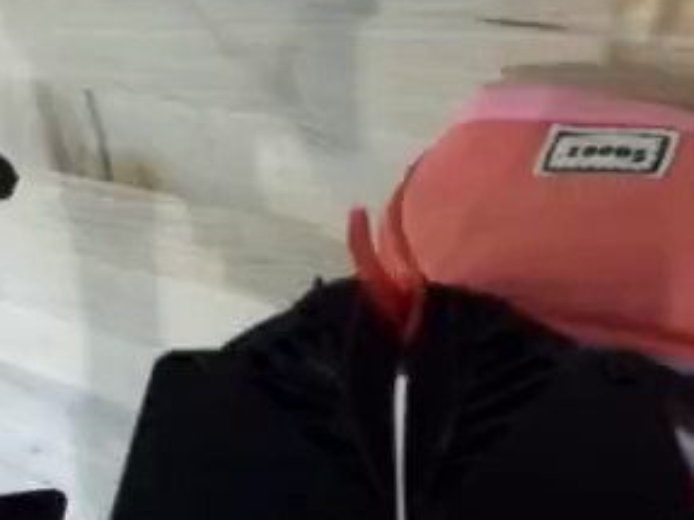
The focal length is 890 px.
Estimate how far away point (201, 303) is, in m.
0.430
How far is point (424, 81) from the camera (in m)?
0.322
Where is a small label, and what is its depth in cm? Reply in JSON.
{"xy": [586, 148], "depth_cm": 25.3}
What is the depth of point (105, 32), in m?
0.391
